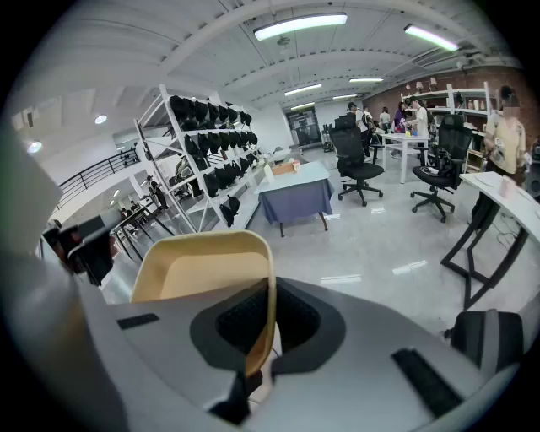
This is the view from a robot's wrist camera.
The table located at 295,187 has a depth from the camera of one hundred sixteen centimetres.
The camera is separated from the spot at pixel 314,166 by one hundred forty centimetres.
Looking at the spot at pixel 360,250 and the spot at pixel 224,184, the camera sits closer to the spot at pixel 360,250.
